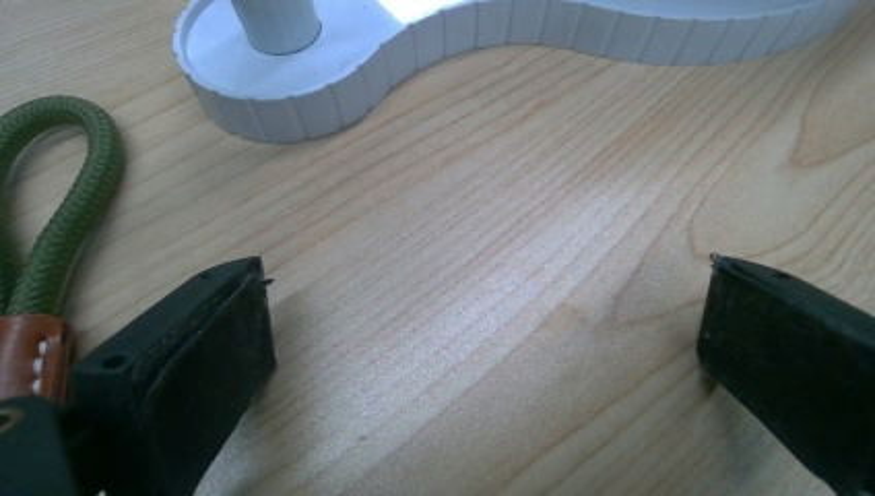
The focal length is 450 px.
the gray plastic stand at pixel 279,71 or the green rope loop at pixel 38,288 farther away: the gray plastic stand
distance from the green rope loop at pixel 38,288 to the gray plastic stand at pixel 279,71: 7.3 centimetres
